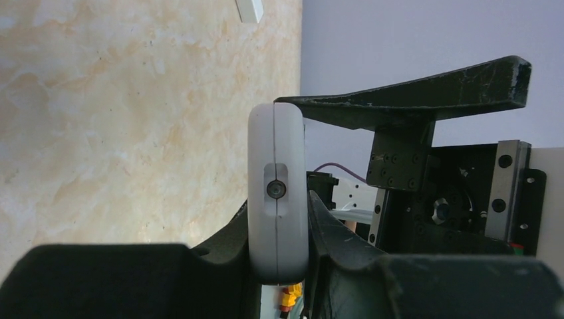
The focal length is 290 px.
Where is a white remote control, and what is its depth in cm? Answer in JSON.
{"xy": [277, 203], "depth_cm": 8.0}
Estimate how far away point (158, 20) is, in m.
0.247
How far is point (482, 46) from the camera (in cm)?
69.4
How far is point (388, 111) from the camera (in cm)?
15.2
